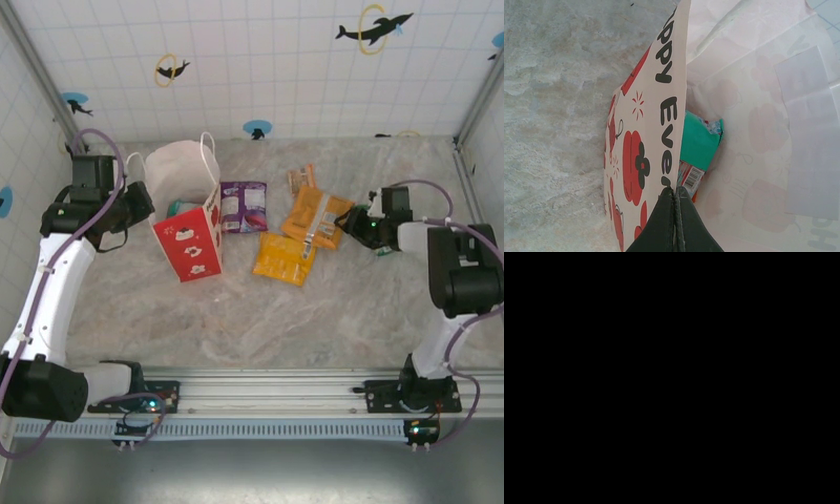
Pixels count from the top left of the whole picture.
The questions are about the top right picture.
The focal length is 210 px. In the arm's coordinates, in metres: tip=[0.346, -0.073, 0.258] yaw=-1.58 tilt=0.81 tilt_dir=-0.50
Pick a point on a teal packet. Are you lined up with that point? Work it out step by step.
Teal packet: pixel (699, 142)
Spot straight below the gripper: (648, 191)
Offset right in the picture ~ 0.107 m
Offset up in the picture ~ 0.049 m
Picture right, in the arm's axes = (cos(yaw), sin(yaw)) = (cos(-1.58), sin(-1.58)) = (-0.009, -1.000)
Picture up, in the arm's axes = (-sin(yaw), cos(yaw)) = (1.000, -0.009)
Move = offset right * picture right + offset up * picture up = 0.107 * (-0.009, -1.000) + 0.049 * (1.000, -0.009) = (0.048, -0.107) m
New position = tip + move = (0.346, -0.073) + (0.048, -0.107) = (0.394, -0.180) m
Distance to move = sqrt(0.048**2 + (-0.107)**2) = 0.117 m
Lined up (within 0.02 m)? 0.117 >= 0.02, so no
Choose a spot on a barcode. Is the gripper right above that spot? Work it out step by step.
Barcode: pixel (690, 179)
Spot straight below the gripper: (648, 191)
Offset right in the picture ~ 0.103 m
Offset up in the picture ~ 0.002 m
Picture right, in the arm's axes = (cos(yaw), sin(yaw)) = (cos(-1.58), sin(-1.58)) = (-0.009, -1.000)
Picture up, in the arm's axes = (-sin(yaw), cos(yaw)) = (1.000, -0.009)
Move = offset right * picture right + offset up * picture up = 0.103 * (-0.009, -1.000) + 0.002 * (1.000, -0.009) = (0.001, -0.103) m
New position = tip + move = (0.346, -0.073) + (0.001, -0.103) = (0.347, -0.176) m
Distance to move = sqrt(0.001**2 + (-0.103)**2) = 0.103 m
Lined up (within 0.02 m)? 0.103 >= 0.02, so no
